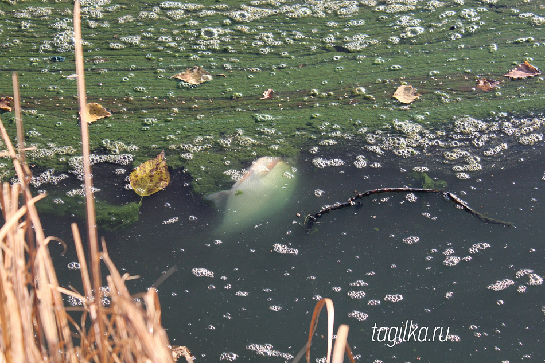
<question>If I'm looking through this camera, how far away is the fish floating in water at [256, 194]?</question>
<answer>686 millimeters</answer>
<question>Before I pick it up, is the fish floating in water at [256, 194] wider than 37 millimeters?</question>
<answer>Yes</answer>
<question>Determine the distance from the thin stick on water at [379, 191] to the fish floating in water at [256, 194].</question>
<answer>151 millimeters</answer>
